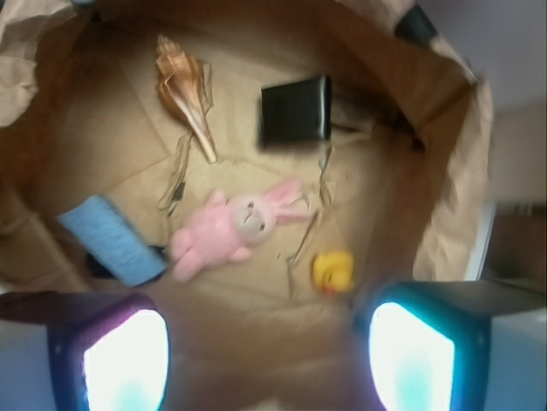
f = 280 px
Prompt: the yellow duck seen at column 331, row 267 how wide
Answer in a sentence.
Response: I'd say 0.030 m.

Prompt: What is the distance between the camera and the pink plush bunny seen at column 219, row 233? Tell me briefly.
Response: 0.185 m, roughly.

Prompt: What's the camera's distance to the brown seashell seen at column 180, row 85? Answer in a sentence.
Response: The brown seashell seen at column 180, row 85 sits about 0.184 m away.

